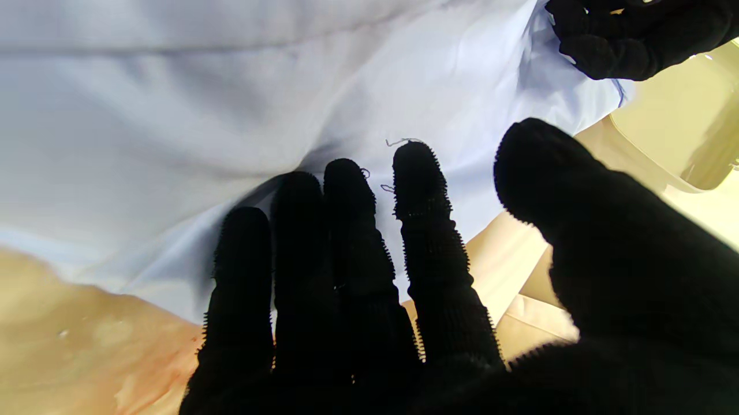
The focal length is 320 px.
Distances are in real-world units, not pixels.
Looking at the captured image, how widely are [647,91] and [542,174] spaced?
61.4 cm

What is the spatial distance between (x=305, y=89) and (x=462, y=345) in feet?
0.313

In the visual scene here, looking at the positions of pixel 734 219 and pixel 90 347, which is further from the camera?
pixel 734 219

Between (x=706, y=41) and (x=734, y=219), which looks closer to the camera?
(x=706, y=41)

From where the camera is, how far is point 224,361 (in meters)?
0.080

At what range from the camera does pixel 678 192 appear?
1.545 ft

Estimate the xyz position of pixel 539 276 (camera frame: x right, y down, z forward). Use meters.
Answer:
(0.214, 0.089, 0.402)

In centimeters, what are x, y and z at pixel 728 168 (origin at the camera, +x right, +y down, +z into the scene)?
(52.6, -5.6, 45.4)

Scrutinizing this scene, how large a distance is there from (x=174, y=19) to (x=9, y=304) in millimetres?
97

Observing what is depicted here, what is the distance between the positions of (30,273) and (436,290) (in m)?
0.121

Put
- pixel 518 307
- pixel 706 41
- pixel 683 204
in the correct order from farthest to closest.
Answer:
1. pixel 683 204
2. pixel 518 307
3. pixel 706 41

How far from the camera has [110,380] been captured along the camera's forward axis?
0.146 meters

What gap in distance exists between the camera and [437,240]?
0.330 ft

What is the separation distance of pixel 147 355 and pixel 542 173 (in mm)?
191

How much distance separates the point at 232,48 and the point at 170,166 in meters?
0.039

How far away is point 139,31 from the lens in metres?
0.076

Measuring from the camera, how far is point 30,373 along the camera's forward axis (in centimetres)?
11.1

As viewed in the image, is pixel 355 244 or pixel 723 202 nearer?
pixel 355 244

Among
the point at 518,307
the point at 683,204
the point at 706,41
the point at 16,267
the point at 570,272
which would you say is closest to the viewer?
the point at 570,272

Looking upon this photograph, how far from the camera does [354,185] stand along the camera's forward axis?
11.1cm

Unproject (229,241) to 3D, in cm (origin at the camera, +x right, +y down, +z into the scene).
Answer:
(-4.6, 1.1, 10.2)

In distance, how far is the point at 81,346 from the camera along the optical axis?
0.399 feet

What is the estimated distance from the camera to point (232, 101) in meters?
0.097
